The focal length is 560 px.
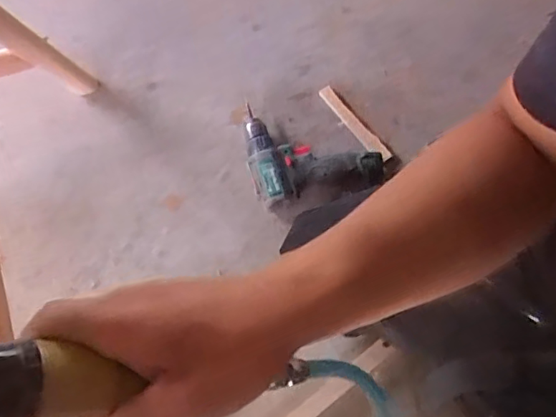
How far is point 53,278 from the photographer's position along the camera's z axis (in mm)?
874

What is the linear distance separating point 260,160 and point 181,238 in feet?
0.589

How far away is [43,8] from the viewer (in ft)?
3.347

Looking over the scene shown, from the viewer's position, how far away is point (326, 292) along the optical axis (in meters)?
0.291

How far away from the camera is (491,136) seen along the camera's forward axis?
1.188 feet

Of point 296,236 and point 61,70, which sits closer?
point 296,236

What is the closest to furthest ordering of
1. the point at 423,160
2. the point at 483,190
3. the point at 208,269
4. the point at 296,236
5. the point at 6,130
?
1. the point at 483,190
2. the point at 423,160
3. the point at 296,236
4. the point at 208,269
5. the point at 6,130

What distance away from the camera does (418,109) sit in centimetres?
92.0

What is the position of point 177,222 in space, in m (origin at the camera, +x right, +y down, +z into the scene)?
(-0.164, 0.023, 0.907)

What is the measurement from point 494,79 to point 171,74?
0.547 meters

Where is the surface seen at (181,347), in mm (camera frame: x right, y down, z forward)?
(-47, 68, 272)

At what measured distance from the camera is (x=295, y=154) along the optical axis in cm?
87.2

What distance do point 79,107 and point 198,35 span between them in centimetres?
24.7

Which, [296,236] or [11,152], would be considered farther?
[11,152]

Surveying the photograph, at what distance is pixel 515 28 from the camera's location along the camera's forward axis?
3.061 ft

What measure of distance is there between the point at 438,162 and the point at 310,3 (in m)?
0.731

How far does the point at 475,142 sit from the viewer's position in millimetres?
366

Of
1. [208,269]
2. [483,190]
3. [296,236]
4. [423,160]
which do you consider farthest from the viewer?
[208,269]

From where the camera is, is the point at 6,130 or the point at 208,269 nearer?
the point at 208,269

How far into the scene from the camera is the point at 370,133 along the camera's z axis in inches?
35.97

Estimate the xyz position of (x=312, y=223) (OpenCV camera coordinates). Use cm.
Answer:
(4.6, 2.1, 75.2)

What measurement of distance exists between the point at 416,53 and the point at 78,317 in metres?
0.822

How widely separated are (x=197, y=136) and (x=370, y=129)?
11.41 inches
